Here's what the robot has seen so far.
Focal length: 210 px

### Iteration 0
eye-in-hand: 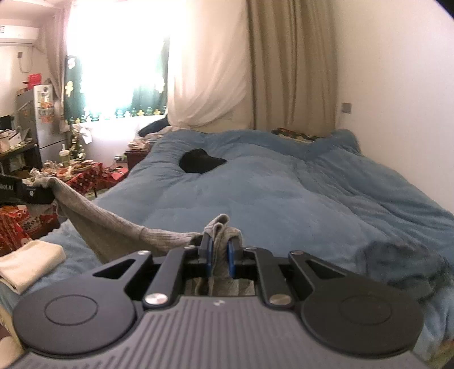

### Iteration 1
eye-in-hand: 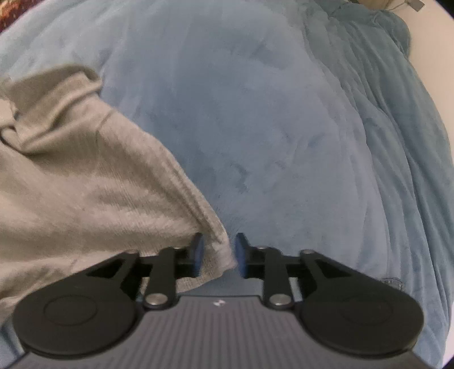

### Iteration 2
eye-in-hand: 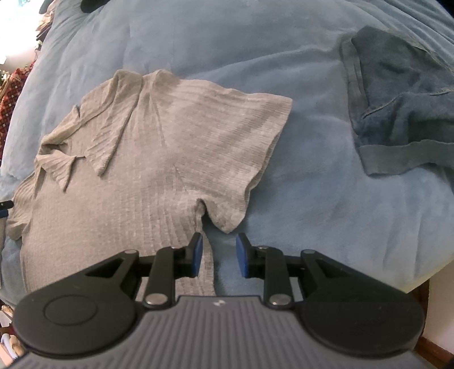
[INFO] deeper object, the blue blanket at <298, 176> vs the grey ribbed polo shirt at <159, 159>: The grey ribbed polo shirt.
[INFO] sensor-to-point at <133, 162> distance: 23.9 cm.
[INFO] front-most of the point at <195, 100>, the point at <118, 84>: The point at <195, 100>.
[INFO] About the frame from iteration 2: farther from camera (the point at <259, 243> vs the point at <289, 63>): The point at <289, 63>.
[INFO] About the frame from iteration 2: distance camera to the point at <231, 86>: 22.4 cm.
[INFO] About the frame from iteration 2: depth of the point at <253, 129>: 19.0 cm.
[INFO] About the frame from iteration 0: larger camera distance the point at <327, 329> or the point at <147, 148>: The point at <147, 148>.
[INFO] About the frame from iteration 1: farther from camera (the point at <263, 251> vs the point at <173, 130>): The point at <173, 130>.
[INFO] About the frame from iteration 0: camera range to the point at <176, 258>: 8.6 cm.
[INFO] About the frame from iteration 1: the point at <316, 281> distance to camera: 6.2 cm.
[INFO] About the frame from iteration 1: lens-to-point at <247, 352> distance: 3.6 cm.
